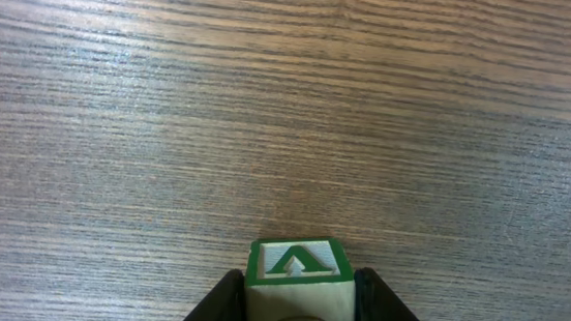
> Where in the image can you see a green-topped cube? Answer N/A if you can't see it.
x=301, y=298
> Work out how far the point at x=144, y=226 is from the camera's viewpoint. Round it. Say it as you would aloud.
twelve centimetres
